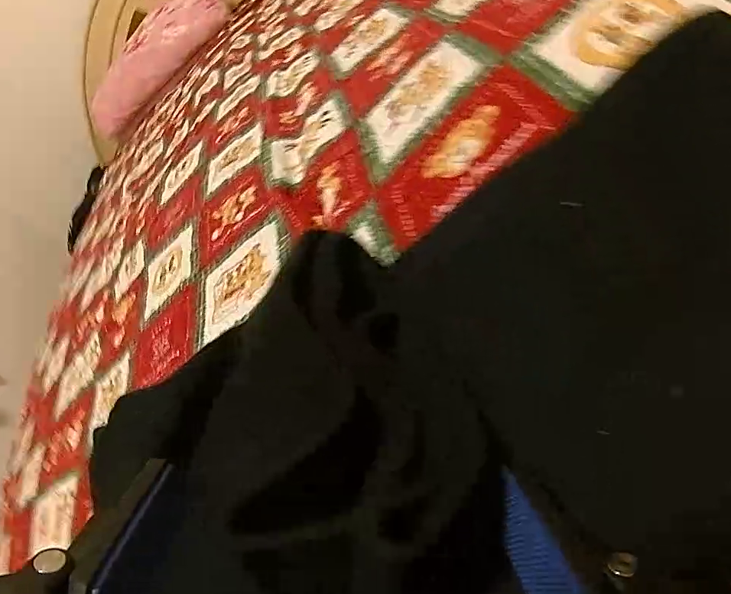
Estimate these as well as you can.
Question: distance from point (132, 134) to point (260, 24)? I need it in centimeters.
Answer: about 70 centimeters

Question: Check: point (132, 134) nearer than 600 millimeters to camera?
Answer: no

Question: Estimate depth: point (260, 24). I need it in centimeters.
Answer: about 87 centimeters

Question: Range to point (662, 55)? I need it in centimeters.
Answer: about 12 centimeters

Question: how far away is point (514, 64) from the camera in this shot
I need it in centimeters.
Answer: about 18 centimeters

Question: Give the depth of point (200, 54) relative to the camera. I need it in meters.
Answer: about 1.21 meters

